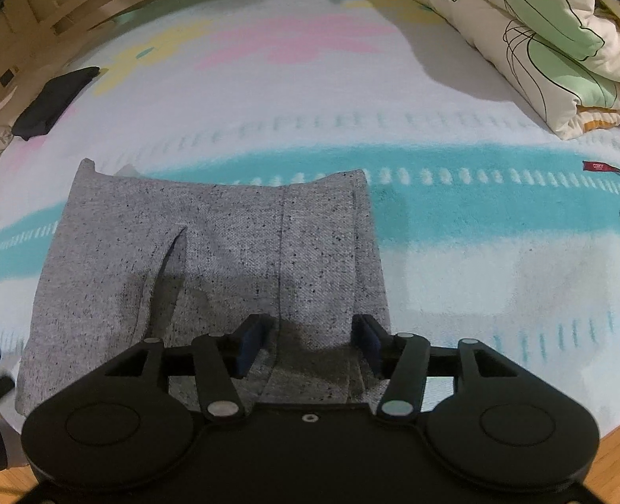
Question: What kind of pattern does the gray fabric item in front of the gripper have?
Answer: Dark speckles

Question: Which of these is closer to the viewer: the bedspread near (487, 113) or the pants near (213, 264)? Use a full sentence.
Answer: Between the bedspread near (487, 113) and the pants near (213, 264), the one more in the foreground is the pants.

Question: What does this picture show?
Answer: A black gripper is positioned over a folded gray garment lying on a white sheet with a teal band and pastel flowers, with a small dark cloth and a patterned pillow or bedding nearby.

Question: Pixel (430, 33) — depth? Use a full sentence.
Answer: Pixel (430, 33) has a depth from the camera of 35 cm.

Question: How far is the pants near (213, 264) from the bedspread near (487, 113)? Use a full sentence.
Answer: As the crow flies, the pants near (213, 264) to the bedspread near (487, 113) is 31 cm.

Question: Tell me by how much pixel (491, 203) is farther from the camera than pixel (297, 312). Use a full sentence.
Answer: The front-to-back separation from pixel (297, 312) back to pixel (491, 203) is 8 cm.

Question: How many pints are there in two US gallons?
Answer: There are 16 pints in two US gallons.

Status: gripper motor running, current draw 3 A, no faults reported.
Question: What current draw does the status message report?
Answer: 3 A

